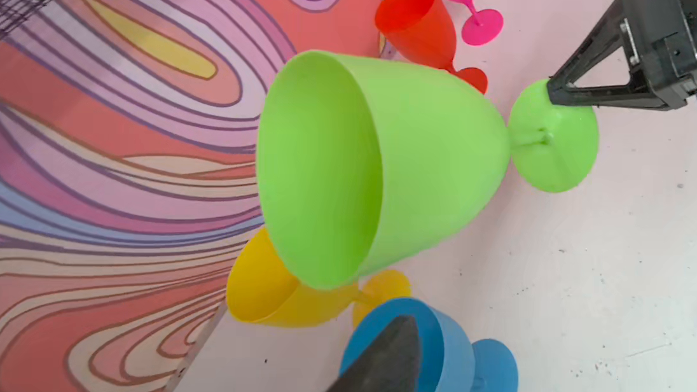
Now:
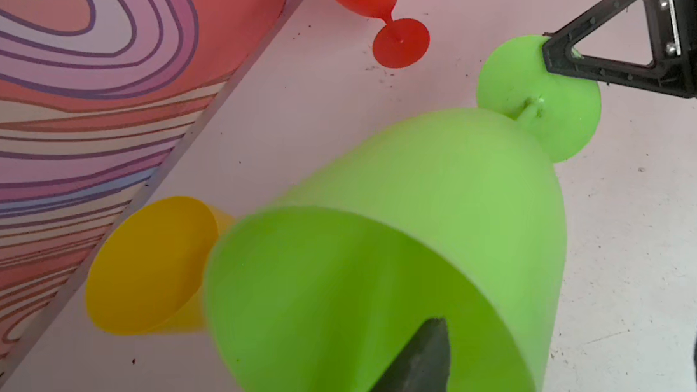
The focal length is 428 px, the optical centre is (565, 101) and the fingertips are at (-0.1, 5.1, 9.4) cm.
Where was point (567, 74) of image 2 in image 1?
[567, 103]
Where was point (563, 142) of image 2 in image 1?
[573, 165]
